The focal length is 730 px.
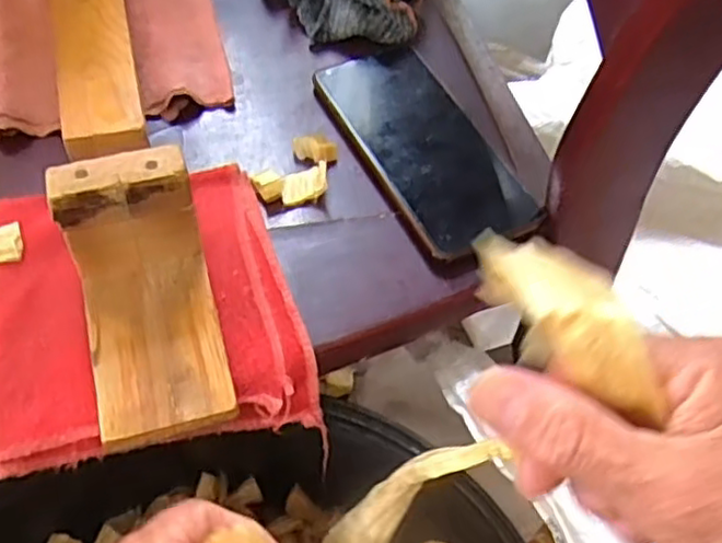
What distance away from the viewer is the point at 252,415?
0.36 m

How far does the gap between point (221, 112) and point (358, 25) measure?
0.372ft

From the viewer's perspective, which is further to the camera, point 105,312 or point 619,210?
point 619,210

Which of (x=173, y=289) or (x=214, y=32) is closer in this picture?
(x=173, y=289)

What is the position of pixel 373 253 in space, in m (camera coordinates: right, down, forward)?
(0.007, -0.010, 0.415)

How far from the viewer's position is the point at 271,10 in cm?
53.0

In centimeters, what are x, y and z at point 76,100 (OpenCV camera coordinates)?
(-16.8, -10.1, 43.3)

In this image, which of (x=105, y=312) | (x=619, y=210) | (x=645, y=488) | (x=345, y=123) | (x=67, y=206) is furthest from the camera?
(x=345, y=123)

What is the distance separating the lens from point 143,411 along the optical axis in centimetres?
33.3

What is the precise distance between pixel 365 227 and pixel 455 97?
0.378 feet

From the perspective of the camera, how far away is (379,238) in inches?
16.54

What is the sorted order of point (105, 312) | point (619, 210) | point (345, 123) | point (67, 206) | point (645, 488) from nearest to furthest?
point (645, 488) < point (67, 206) < point (105, 312) < point (619, 210) < point (345, 123)

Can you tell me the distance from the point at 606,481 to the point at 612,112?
0.20 m

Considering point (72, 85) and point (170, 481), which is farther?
point (170, 481)

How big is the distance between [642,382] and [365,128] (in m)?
0.28

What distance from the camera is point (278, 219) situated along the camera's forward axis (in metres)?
0.42

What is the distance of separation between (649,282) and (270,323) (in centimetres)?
41.6

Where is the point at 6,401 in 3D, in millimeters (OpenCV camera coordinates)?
(-168, 61, 347)

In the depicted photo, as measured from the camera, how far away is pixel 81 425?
0.35 m

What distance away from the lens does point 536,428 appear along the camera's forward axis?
211 mm

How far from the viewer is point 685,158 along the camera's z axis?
67.6 centimetres

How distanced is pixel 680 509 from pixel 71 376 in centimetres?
28.1

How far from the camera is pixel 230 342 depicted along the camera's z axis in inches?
14.69
